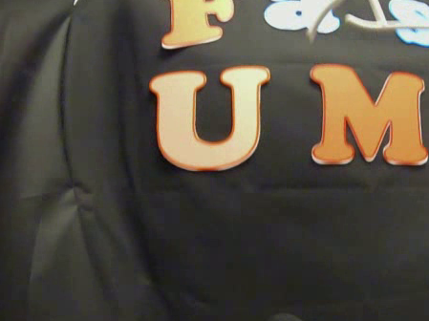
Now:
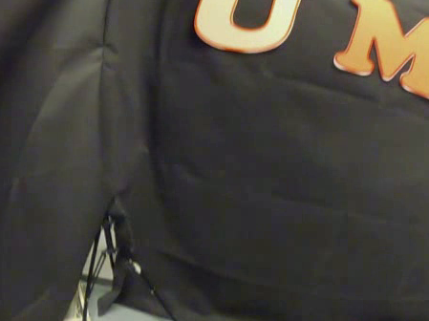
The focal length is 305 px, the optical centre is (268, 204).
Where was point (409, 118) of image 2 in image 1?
[401, 192]
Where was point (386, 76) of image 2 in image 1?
[369, 157]
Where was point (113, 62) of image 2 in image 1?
[89, 203]
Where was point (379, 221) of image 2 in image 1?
[402, 297]
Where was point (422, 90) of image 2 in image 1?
[408, 158]
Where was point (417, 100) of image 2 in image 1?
[405, 171]
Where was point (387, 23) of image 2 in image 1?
[354, 95]
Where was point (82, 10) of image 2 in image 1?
[38, 149]
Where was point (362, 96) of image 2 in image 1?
[350, 186]
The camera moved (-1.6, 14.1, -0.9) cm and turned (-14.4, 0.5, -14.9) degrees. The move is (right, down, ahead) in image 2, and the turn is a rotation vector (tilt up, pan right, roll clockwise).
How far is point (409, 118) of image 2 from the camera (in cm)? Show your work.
In image 1: (401, 192)
Lens distortion: too large to triangulate
Estimated depth ≈ 78.2 cm
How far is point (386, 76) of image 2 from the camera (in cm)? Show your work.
In image 1: (369, 157)
Lens distortion: too large to triangulate
Estimated depth ≈ 74.3 cm
